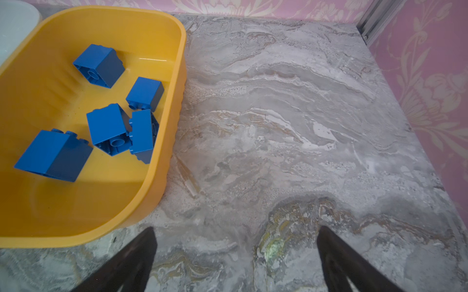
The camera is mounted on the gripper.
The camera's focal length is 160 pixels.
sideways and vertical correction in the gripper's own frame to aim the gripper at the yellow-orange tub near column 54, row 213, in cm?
17.6 left and 4.3 down

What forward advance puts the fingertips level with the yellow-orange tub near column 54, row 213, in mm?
55

